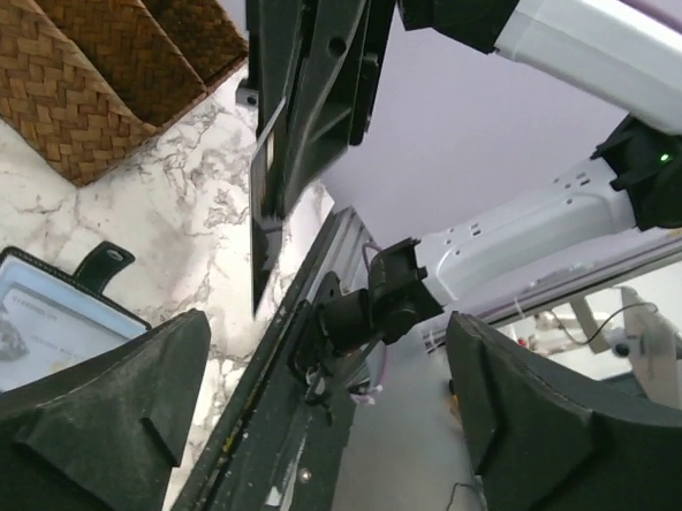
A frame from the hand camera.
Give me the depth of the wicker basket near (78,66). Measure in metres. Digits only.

0.270

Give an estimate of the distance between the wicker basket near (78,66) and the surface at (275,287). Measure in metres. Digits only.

0.282

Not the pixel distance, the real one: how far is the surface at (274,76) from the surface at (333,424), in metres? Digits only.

0.370

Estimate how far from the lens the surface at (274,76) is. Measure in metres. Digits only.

0.204

